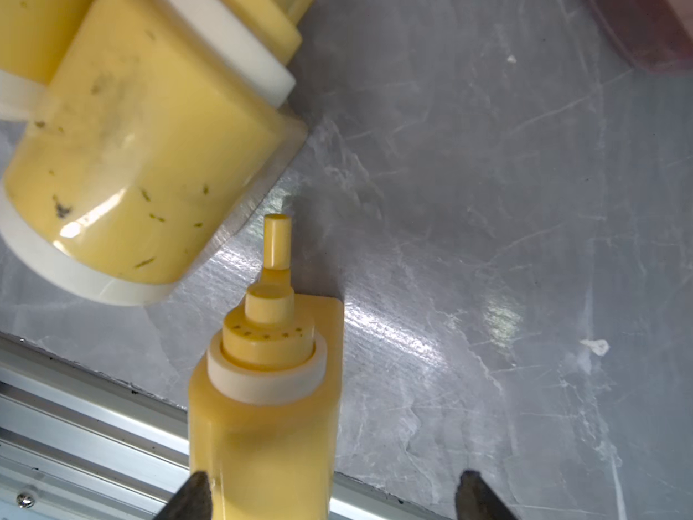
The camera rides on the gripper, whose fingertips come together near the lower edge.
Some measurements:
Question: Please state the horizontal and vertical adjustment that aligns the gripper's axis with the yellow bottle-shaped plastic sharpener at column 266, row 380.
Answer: Left: 1.9 cm, up: 2.2 cm

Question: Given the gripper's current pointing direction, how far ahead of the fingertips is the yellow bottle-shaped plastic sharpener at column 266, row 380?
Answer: 1.4 cm

